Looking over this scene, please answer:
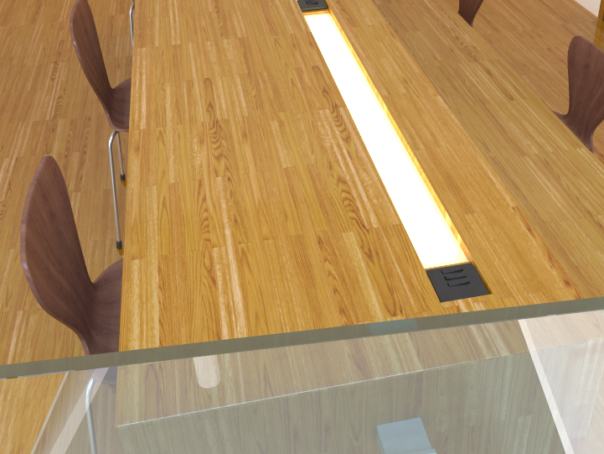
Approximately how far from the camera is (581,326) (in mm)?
970

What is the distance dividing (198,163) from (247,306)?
19.0 inches

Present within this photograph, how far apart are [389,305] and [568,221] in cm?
87

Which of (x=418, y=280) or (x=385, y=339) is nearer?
(x=385, y=339)

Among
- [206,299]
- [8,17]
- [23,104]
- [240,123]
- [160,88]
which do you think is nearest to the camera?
[206,299]

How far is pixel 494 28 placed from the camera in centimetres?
448

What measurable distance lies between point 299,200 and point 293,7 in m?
1.10

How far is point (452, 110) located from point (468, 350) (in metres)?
1.56

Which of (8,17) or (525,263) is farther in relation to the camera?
(8,17)

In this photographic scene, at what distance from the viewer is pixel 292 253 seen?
135 cm

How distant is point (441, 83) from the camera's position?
257 centimetres

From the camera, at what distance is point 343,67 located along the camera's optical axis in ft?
6.67

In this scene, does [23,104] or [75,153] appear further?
[23,104]

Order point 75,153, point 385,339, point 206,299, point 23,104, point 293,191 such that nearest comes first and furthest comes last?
1. point 385,339
2. point 206,299
3. point 293,191
4. point 75,153
5. point 23,104

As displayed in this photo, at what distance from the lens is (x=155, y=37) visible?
2.22 meters

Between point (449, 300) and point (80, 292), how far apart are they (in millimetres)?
744

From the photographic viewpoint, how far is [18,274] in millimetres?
2321

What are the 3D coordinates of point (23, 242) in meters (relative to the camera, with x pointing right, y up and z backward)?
(-0.47, -0.03, -1.27)

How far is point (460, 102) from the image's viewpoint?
2.45m

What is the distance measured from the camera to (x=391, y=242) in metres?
1.36

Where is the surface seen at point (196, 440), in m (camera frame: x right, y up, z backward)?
(-0.14, -0.29, -1.03)

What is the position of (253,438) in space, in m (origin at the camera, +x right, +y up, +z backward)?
(-0.07, -0.29, -1.04)

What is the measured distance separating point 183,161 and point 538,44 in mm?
3241
